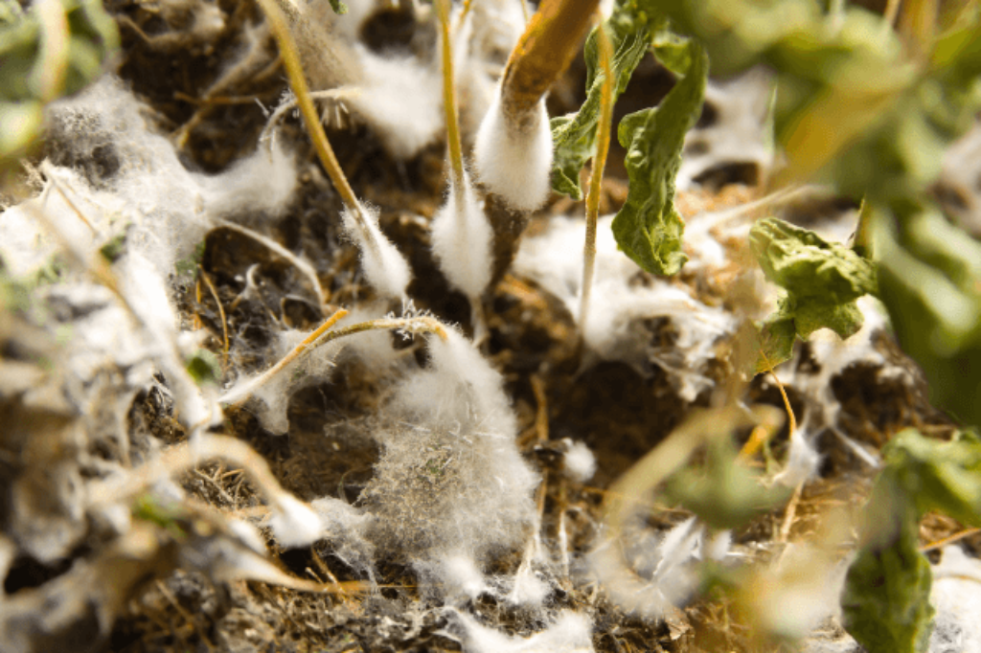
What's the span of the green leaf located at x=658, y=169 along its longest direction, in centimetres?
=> 2.5
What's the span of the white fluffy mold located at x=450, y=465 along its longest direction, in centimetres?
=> 3.3
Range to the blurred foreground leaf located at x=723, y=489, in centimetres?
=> 6.4
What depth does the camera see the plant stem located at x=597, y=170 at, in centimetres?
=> 8.0
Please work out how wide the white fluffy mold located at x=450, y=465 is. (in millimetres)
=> 21
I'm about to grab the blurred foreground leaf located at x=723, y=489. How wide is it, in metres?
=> 0.009
